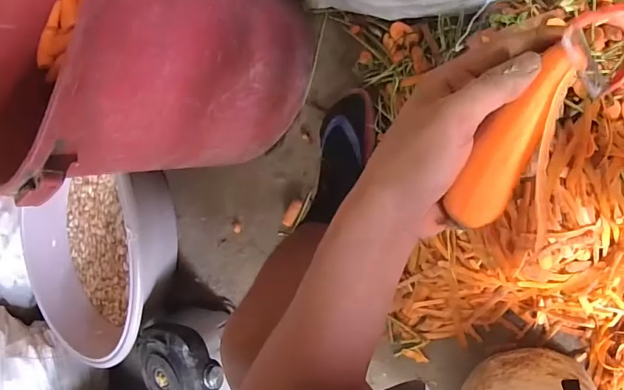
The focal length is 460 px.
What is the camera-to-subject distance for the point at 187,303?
0.918 metres

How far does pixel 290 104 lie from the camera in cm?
82.3

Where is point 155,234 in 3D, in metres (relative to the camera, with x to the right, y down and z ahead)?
(-0.325, 0.072, 0.888)

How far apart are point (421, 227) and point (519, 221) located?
315mm

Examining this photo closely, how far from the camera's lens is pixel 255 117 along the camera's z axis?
29.66 inches

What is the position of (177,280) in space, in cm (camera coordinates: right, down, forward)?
(-30.8, 17.8, 97.2)

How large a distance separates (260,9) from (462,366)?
2.250ft

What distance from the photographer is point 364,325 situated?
0.894ft

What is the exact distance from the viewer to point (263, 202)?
90.9 centimetres

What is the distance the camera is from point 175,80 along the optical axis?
54.8 cm

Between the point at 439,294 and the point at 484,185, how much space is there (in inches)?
20.35

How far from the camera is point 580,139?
0.462 m

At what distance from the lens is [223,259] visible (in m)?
0.952

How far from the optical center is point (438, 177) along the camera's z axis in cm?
23.1

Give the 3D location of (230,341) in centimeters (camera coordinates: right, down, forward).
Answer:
(-7.5, 11.9, 36.9)

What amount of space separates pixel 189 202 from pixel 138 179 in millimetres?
150
